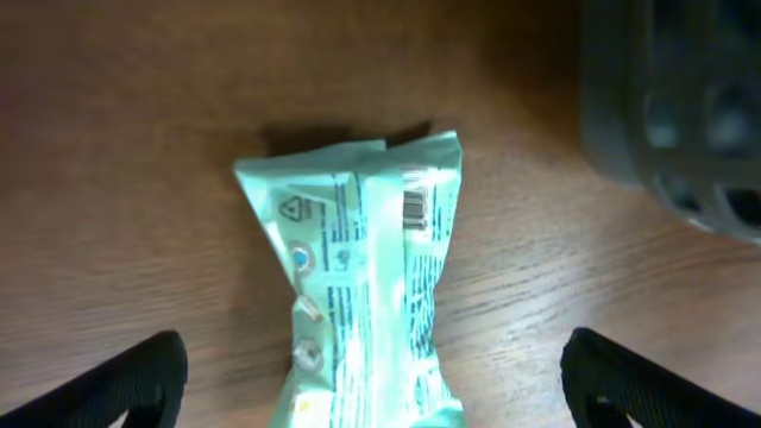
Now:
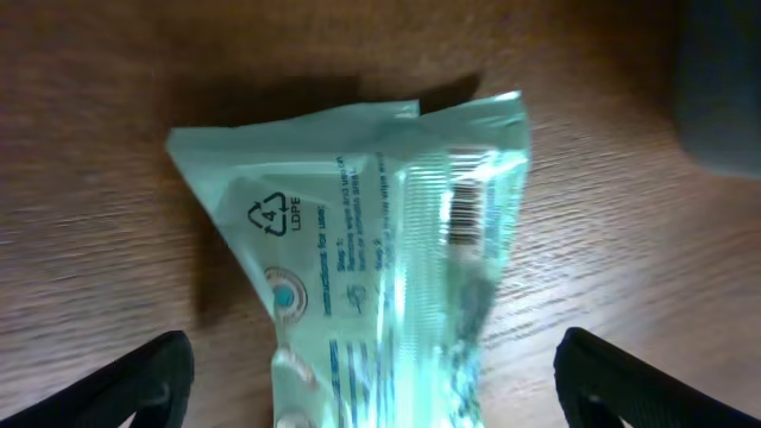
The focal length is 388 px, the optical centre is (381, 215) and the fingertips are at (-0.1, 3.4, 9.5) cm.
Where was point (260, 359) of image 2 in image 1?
[283, 316]
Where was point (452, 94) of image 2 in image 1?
[411, 135]
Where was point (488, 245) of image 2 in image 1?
[434, 231]
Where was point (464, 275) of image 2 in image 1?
[416, 249]
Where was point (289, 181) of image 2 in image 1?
[304, 188]
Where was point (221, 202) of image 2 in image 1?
[262, 203]
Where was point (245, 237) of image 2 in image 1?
[276, 223]
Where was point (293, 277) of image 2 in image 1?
[305, 247]
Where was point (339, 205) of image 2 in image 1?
[333, 202]
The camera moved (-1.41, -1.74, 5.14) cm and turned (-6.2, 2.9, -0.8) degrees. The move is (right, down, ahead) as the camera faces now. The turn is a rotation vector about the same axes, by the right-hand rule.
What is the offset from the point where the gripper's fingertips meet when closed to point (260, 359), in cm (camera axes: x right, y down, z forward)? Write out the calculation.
Match in image 1: (283, 316)
Lens distortion: small
Without the rotation = (283, 316) rotated by (6.2, -2.9, 0.8) degrees = (263, 272)
Shift in y = 272 - 359 = -87 px
Pixels from centre = 272 - 215 = 57 px
Depth = (focal length * move down - pixels from centre * move ahead) / shift = (388 * (-1.74) - 57 * 5.14) / (-87) = (-675.12 - 292.98) / (-87) = -968.1 / (-87) = 11.1 cm
Right of the camera = (x - centre x) * depth / focal length = (260 - 381) * 11.1 / 388 = -3.5 cm
Down from the camera = (y - centre y) * depth / focal length = (359 - 215) * 11.1 / 388 = 4.1 cm
Offset = (right, down, depth) - fingertips = (-3.5, 4.1, 11.1) - (-0.1, 3.4, 9.5) = (-3.4, 0.7, 1.6) cm
Would closing now pinch that exact spot? maybe
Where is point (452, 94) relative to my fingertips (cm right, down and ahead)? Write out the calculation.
Match in image 1: (411, 135)
Lens distortion: small
Without the rotation = (411, 135) rotated by (6.2, -2.9, 0.8) degrees = (393, 91)
Shift in x = 393 - 452 = -59 px
Pixels from centre = 393 - 381 = 12 px
Depth = (focal length * move right - pixels from centre * move ahead) / shift = (388 * (-1.41) - 12 * 5.14) / (-59) = (-547.08 - 61.68) / (-59) = -608.76 / (-59) = 10.3 cm
Right of the camera = (x - centre x) * depth / focal length = (452 - 381) * 10.3 / 388 = 1.9 cm
Down from the camera = (y - centre y) * depth / focal length = (94 - 215) * 10.3 / 388 = -3.2 cm
Offset = (right, down, depth) - fingertips = (1.9, -3.2, 10.3) - (-0.1, 3.4, 9.5) = (2.0, -6.6, 0.8) cm
Would closing now pinch that exact spot? no
